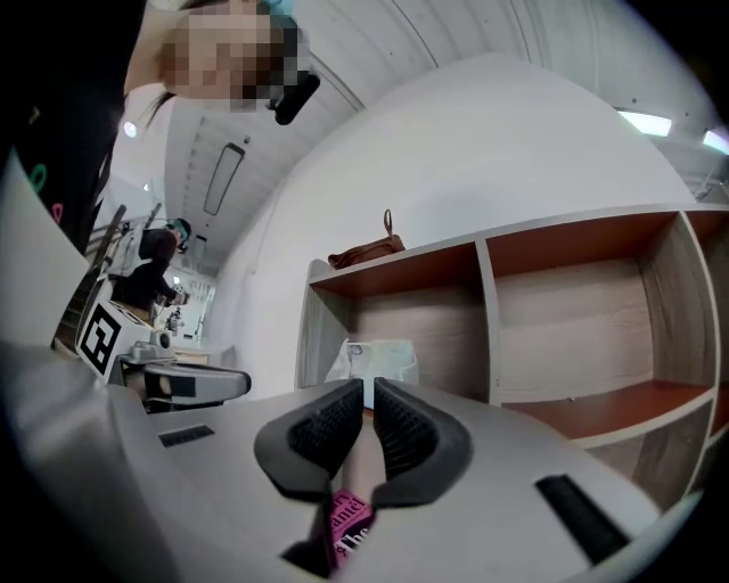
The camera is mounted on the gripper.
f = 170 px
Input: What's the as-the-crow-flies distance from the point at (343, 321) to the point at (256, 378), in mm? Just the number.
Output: 706
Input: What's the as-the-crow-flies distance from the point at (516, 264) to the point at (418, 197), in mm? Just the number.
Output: 291
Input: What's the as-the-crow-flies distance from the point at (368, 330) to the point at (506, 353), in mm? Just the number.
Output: 275
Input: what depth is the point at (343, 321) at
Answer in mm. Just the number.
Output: 414
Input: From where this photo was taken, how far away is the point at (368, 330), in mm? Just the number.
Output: 389
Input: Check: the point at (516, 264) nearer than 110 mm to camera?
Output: no
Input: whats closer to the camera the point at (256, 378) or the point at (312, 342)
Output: point at (312, 342)
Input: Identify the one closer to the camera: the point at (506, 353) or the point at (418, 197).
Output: point at (506, 353)
